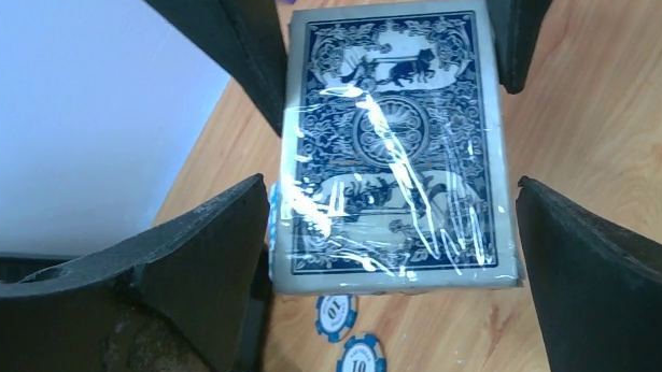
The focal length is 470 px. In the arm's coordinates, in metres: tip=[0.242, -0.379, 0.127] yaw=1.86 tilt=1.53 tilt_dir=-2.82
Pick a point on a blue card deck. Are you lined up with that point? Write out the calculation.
Blue card deck: pixel (394, 145)
Going straight down, the gripper lands at: (392, 187)
Offset right in the image ≈ 0.018 m
Offset up in the image ≈ 0.000 m
Image right, in the arm's axes = (cos(yaw), sin(yaw)) = (cos(1.86), sin(1.86)) = (-0.285, 0.958)
Image up, in the arm's axes = (-sin(yaw), cos(yaw)) = (-0.958, -0.285)
Move = offset right · image right + offset up · image up = 0.018 · (-0.285, 0.958) + 0.000 · (-0.958, -0.285) = (-0.005, 0.017) m
Goal = tip + move = (0.242, -0.379) + (-0.005, 0.017) = (0.237, -0.362) m
Distance to move = √((-0.005)² + 0.017²) = 0.018 m
Lined up (within 0.02 m)? 0.018 < 0.02, so yes
